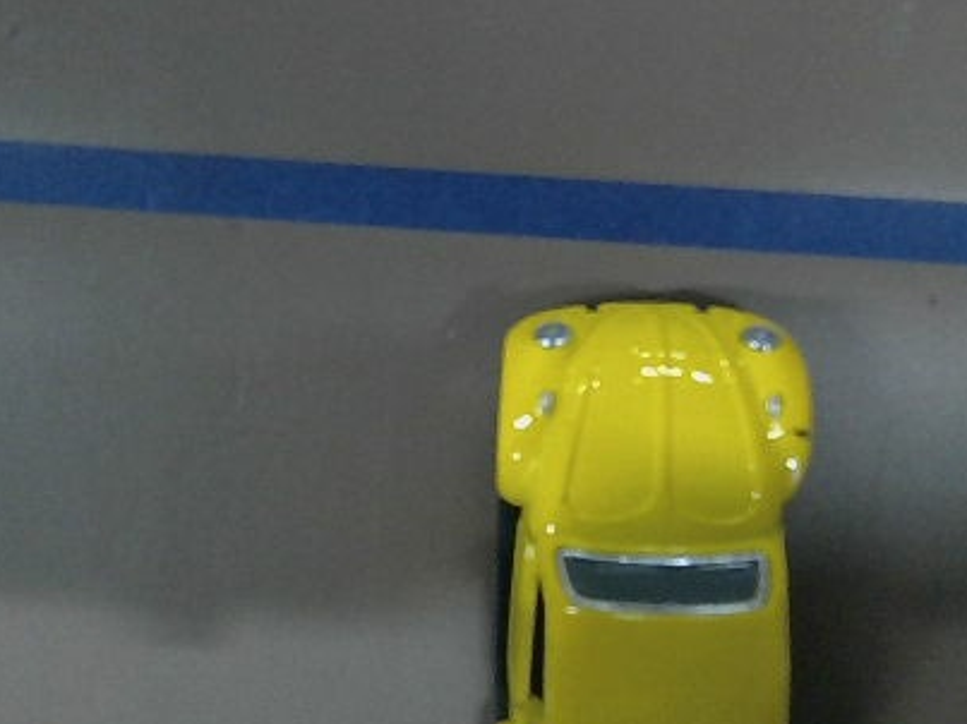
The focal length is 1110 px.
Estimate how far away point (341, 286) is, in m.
0.186
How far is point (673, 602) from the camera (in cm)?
16.1
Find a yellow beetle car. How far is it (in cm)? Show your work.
Position in the image: (656, 418)
Edges: (504, 617), (787, 635)
Span in the image = √((787 - 504)² + (635 - 617)²) = 284 px
Real span ≈ 4.4 cm
Distance from the camera = focal length · real span / span in the image = 1110 · 4.4 / 284 = 17.2 cm
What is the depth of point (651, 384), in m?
0.166
